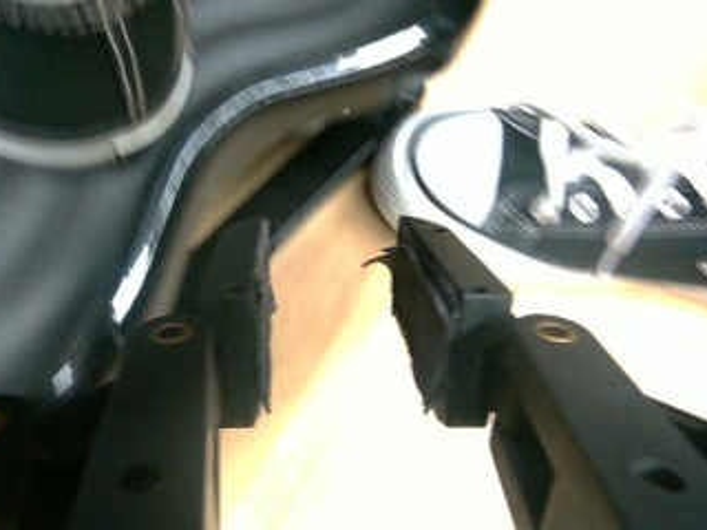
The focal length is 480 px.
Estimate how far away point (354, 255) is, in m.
0.254
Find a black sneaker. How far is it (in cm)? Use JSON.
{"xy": [608, 206], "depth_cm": 20.8}
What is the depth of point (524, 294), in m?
0.250
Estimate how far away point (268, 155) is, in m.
0.261
